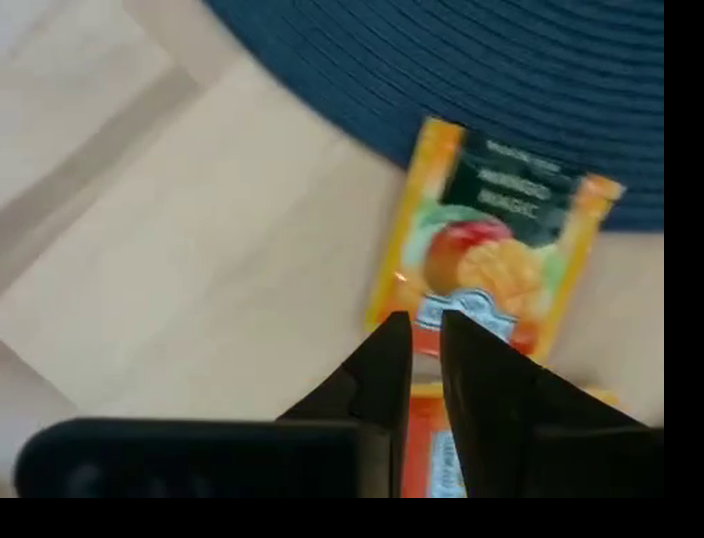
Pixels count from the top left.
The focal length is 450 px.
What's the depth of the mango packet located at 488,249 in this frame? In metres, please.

0.154 metres

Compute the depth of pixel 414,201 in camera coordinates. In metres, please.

0.152 metres

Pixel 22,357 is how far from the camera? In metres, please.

0.162 metres

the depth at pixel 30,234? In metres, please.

0.156 metres

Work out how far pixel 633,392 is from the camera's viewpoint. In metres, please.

0.162 metres

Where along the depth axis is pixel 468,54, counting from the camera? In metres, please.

0.147 metres

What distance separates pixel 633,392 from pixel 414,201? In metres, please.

0.113 metres

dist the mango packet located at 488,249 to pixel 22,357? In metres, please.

0.166 metres

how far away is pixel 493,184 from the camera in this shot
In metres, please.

0.151 metres

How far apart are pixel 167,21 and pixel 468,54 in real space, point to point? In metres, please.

0.098 metres

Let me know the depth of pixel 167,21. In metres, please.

0.147 metres

